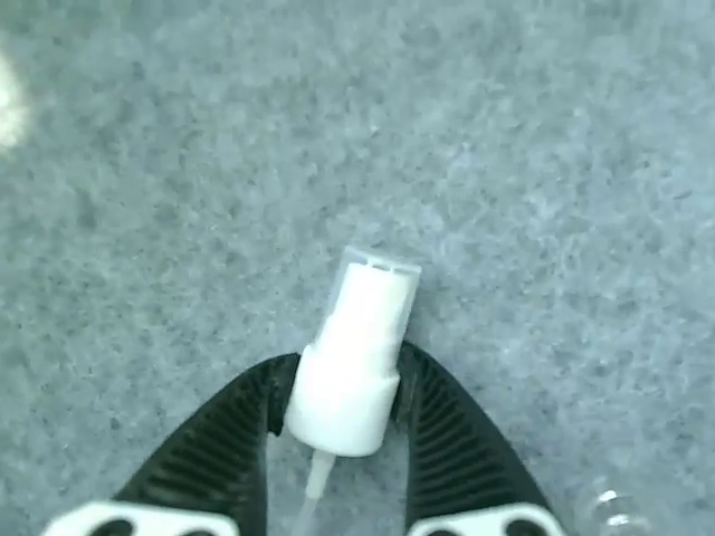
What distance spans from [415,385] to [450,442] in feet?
0.054

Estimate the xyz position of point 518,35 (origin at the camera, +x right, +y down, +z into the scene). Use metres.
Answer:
(0.033, -0.052, 0.113)

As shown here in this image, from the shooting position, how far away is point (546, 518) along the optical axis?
0.077 m

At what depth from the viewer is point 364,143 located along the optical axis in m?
0.120

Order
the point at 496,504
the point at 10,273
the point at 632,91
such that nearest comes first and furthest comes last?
the point at 496,504 < the point at 632,91 < the point at 10,273

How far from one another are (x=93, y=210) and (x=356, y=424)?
0.087 m

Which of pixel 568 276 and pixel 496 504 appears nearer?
pixel 496 504

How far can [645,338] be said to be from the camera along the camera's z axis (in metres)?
0.117

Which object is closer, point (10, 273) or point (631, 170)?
point (631, 170)

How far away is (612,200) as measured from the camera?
0.114 meters

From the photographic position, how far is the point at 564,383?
0.394ft

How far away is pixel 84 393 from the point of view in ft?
0.446

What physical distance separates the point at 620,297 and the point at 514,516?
0.203ft

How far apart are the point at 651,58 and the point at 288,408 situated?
11.0cm

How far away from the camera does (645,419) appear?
0.390ft

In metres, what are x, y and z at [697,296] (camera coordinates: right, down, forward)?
(0.074, 0.006, 0.114)

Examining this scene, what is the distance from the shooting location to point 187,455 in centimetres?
8.8

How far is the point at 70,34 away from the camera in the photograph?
0.412 ft

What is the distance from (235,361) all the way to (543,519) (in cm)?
8.2

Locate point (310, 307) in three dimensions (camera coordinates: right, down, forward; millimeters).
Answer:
(-15, 10, 126)

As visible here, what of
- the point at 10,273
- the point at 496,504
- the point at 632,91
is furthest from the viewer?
the point at 10,273

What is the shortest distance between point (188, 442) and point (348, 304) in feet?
0.130
